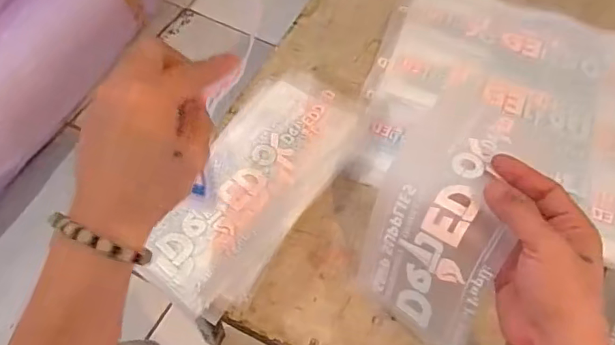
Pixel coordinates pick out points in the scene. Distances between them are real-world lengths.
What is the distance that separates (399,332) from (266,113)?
26.5 centimetres

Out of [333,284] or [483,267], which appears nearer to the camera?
[483,267]

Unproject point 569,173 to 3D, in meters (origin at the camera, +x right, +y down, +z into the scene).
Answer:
(0.278, 0.001, 0.545)

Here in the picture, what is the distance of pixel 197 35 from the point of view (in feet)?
3.900

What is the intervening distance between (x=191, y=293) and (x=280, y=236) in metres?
0.098

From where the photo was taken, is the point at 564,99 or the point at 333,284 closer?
the point at 333,284

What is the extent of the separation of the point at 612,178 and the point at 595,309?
0.930ft

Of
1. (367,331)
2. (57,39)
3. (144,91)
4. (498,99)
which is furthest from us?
(57,39)

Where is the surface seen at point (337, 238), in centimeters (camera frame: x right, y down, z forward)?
(2.9, 6.4, 49.2)

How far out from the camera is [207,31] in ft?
3.939

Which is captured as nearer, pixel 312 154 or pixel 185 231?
pixel 185 231

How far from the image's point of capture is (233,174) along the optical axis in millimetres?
515

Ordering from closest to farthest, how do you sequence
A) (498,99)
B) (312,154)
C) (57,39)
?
(312,154) < (498,99) < (57,39)

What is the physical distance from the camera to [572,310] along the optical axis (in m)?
0.320

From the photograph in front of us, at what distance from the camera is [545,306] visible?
13.03 inches

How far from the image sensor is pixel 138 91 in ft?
1.002

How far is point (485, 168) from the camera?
410mm

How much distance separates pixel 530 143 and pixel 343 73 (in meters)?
0.224

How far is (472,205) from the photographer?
0.393m

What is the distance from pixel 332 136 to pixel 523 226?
9.72 inches

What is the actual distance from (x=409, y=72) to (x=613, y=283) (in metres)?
0.305

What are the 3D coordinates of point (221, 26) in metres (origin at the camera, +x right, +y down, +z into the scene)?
(-0.210, -0.357, 1.216)

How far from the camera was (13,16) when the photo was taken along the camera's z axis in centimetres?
96.2
